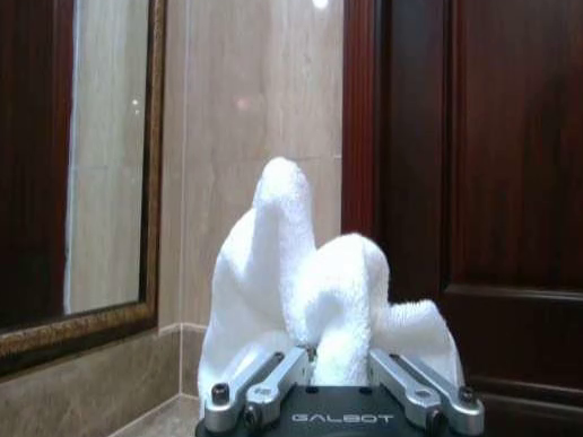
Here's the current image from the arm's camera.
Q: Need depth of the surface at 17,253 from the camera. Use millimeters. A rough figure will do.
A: 1074
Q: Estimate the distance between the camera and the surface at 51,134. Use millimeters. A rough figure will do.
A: 1006
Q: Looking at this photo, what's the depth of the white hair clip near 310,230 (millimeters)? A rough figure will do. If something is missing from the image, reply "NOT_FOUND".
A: NOT_FOUND
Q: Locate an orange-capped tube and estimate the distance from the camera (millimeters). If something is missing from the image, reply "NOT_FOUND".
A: NOT_FOUND
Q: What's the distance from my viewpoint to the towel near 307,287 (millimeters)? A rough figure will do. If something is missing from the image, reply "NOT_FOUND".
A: 188
